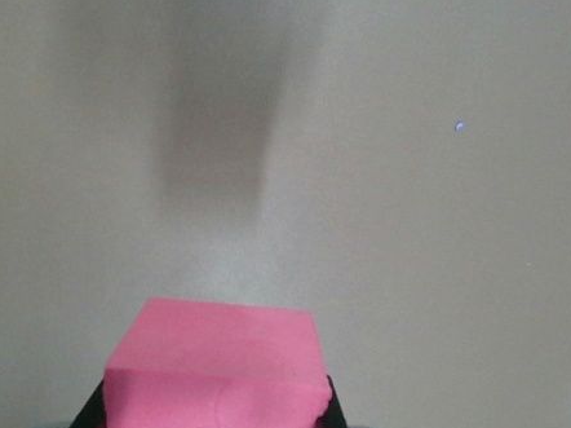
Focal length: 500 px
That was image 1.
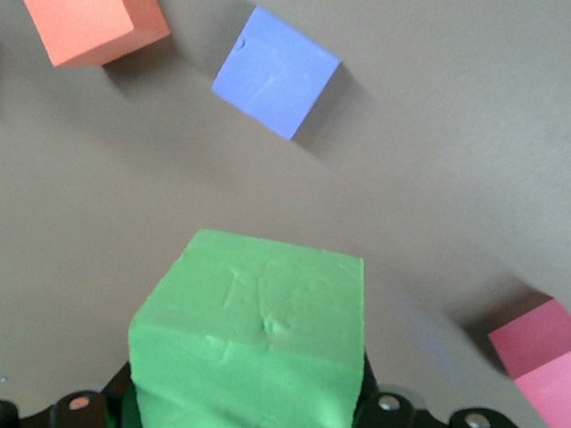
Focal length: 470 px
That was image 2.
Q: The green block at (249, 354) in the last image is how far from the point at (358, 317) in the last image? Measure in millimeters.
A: ~34 mm
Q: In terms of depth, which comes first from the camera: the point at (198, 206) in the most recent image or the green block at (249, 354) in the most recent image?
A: the green block at (249, 354) in the most recent image
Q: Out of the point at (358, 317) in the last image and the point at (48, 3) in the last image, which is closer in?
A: the point at (358, 317) in the last image
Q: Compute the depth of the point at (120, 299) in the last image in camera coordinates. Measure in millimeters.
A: ~421 mm
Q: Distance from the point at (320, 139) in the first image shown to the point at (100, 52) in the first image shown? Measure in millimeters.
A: ~142 mm
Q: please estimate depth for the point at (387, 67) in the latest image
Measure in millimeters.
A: ~331 mm
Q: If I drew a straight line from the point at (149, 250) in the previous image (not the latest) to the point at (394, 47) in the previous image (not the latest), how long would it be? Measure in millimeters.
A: ~198 mm
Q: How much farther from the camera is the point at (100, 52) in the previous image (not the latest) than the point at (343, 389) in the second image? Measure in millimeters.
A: 173 mm
